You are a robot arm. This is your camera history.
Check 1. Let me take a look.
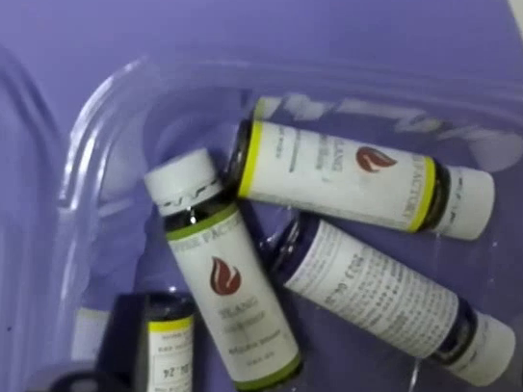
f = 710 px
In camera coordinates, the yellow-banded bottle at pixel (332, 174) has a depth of 21.1 cm.
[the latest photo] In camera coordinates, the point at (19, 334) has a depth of 23.9 cm.
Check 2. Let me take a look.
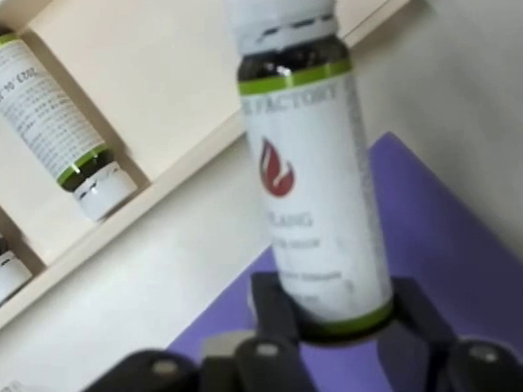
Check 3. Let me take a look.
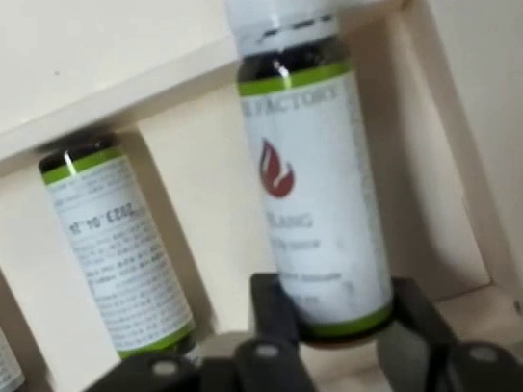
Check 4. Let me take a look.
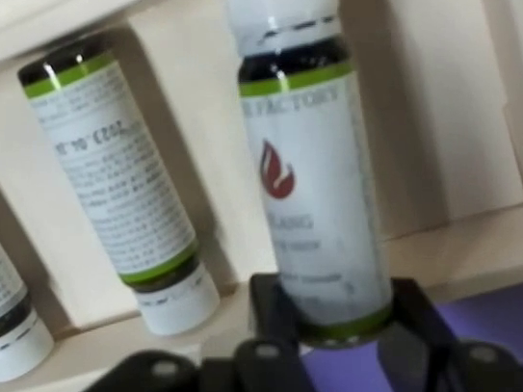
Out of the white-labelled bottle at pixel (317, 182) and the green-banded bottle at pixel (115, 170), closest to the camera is the white-labelled bottle.
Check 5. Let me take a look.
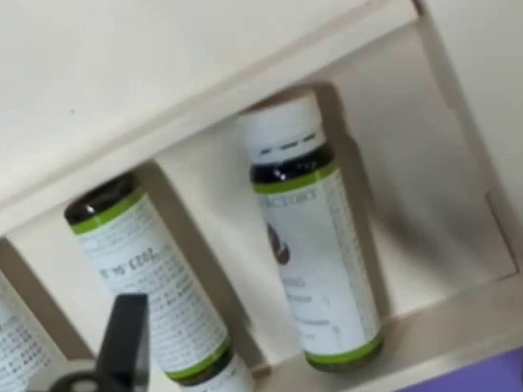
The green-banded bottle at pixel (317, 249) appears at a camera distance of 19.3 cm.
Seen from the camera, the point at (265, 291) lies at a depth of 22.0 cm.
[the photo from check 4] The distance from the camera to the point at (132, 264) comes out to 17.7 cm.
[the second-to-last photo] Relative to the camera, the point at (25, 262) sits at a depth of 20.7 cm.
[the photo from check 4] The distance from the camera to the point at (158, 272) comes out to 17.8 cm.
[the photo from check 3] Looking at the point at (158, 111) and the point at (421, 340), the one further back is the point at (158, 111).
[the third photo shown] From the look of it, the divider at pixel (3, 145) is 18.9 cm from the camera.
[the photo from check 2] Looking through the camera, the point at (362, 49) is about 27.8 cm away.
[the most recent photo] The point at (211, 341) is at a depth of 20.4 cm.
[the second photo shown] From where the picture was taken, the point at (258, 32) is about 14.2 cm away.
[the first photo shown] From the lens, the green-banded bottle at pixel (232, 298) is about 21.6 cm away.
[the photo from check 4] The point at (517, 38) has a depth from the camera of 14.9 cm.
